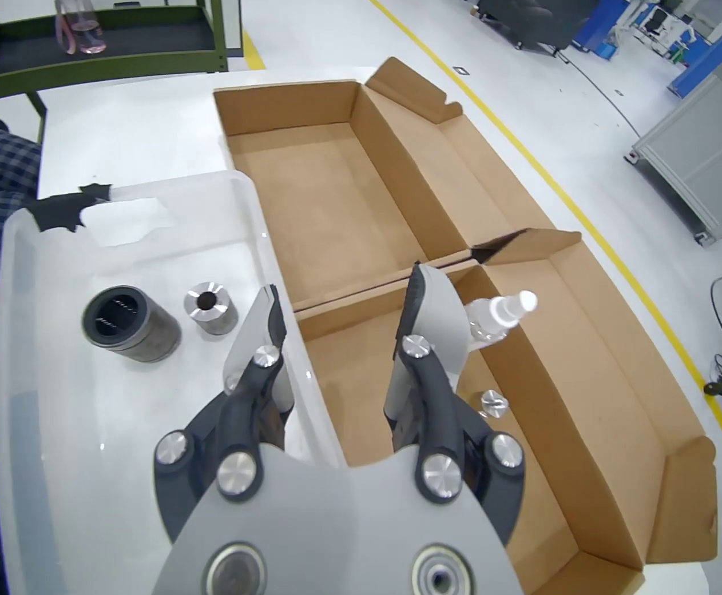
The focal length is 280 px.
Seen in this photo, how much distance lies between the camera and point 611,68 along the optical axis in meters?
3.410

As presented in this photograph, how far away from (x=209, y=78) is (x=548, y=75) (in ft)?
11.358

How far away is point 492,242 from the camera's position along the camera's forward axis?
30.3 cm

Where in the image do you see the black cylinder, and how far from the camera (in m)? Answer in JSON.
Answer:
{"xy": [132, 332], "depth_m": 0.201}

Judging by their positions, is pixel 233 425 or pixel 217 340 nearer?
pixel 233 425

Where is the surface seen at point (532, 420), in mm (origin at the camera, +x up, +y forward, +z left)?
(-132, 295, -182)

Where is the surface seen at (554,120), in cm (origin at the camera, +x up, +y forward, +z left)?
(139.5, 205.0, -152.6)

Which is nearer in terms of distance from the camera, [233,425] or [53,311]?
[233,425]

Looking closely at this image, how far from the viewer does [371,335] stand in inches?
12.42

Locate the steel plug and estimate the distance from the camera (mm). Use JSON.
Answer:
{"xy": [212, 308], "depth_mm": 241}

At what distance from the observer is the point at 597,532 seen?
0.252 meters

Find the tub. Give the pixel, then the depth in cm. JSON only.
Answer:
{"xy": [256, 206], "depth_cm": 23.8}

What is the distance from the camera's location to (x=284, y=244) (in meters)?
0.334

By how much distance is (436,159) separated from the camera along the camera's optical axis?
0.400m

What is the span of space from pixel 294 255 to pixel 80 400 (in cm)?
24.9

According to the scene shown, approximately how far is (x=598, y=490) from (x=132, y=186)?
1.647 ft

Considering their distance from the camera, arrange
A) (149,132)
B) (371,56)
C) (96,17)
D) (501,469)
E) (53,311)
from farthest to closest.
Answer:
(371,56) → (96,17) → (149,132) → (53,311) → (501,469)

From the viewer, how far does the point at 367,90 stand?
393 millimetres

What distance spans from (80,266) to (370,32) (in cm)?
264.3

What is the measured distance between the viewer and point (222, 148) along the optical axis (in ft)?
1.241
